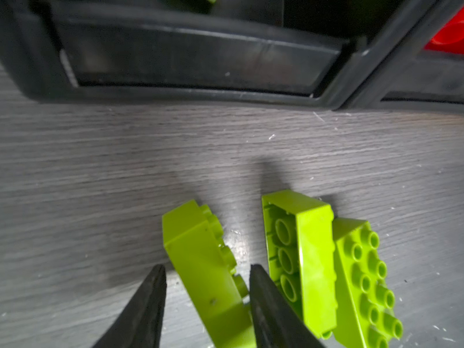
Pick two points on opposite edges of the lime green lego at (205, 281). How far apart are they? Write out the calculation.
Actual size ≈ 2.1 cm
Endpoints: (187, 291), (234, 267)
Size in the image = √((234 − 187)² + (291 − 267)²) = 53 px
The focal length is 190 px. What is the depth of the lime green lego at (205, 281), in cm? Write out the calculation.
Distance = focal length × actual size / size in the image = 190 × 2.1 / 53 = 7.5 cm
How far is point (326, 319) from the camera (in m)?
0.100
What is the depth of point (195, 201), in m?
0.108
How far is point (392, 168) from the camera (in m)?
0.143
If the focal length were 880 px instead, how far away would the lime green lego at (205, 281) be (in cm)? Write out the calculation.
Distance = focal length × actual size / size in the image = 880 × 2.1 / 53 = 34.9 cm
